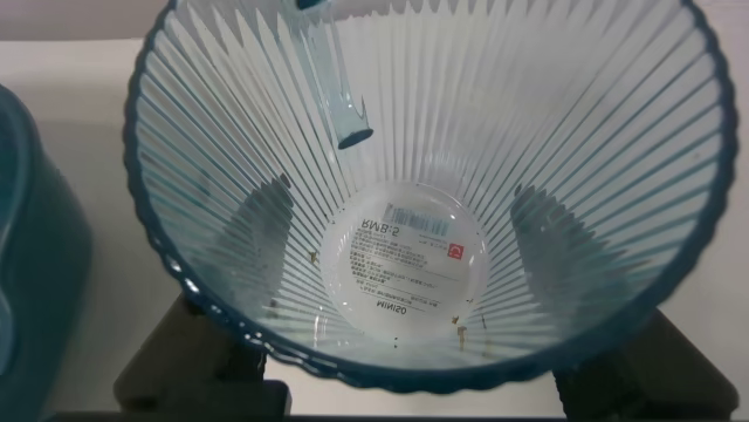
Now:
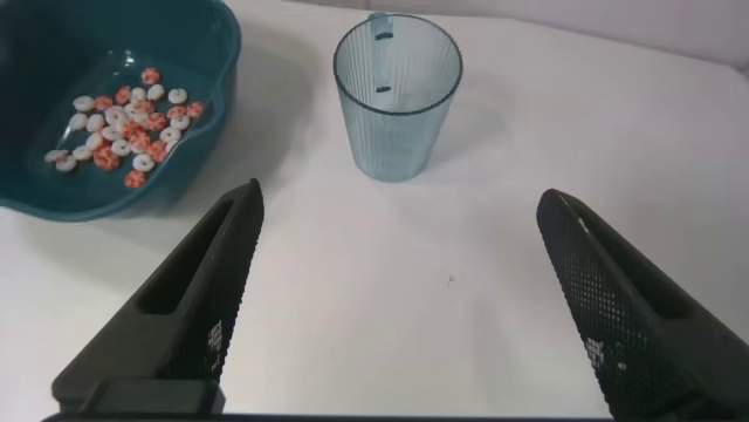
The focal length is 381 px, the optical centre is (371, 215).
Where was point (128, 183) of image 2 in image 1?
out of view
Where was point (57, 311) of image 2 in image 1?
out of view
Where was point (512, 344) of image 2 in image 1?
out of view
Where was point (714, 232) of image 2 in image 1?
out of view
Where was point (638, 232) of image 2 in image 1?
out of view
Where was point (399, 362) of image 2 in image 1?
out of view
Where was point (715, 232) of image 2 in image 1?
out of view
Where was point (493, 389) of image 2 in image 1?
out of view
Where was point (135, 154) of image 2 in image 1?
out of view
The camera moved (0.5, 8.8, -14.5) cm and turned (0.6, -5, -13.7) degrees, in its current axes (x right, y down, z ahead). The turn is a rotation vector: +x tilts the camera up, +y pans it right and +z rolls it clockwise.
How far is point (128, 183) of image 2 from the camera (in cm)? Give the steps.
In image 1: out of view, so can't triangulate
Depth ~ 32.8 cm
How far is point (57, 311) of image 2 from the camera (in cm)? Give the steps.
In image 1: out of view, so can't triangulate
Depth ~ 29.6 cm
